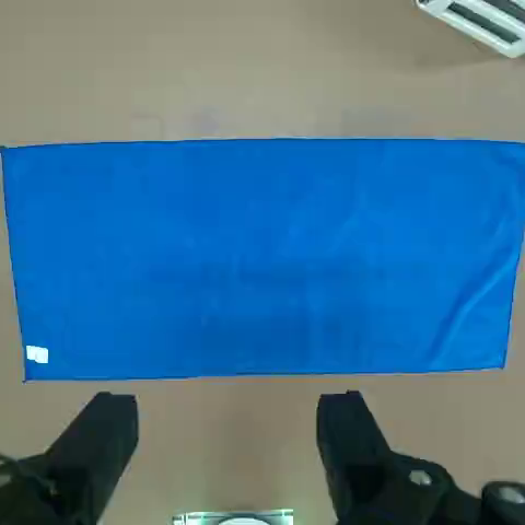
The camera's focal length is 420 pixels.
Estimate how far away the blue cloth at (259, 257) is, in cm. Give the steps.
Physical size ≈ 73.6 cm
Endpoints: (12, 263), (520, 251)
Size in the image = √((520 − 12)² + (263 − 251)²) = 508 px
Distance from the camera = focal length × physical size / size in the image = 420 × 73.6 / 508 = 60.9 cm
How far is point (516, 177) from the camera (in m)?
0.60
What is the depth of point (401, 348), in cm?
64.1
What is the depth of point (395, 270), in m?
0.62
